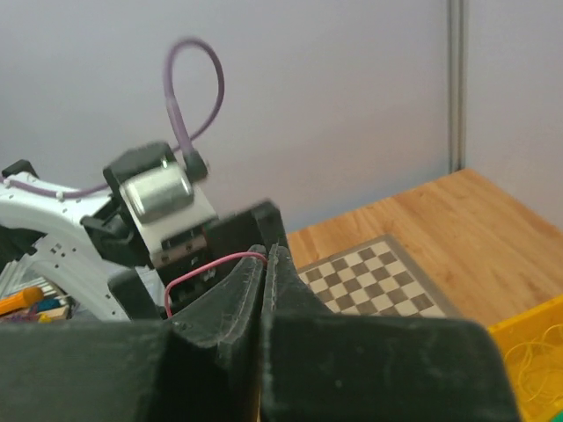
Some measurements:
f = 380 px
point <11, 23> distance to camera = 62 cm
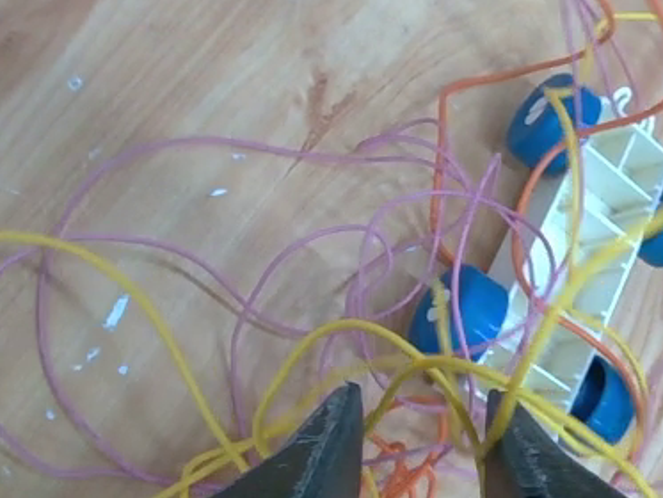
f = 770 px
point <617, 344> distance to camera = 23 cm
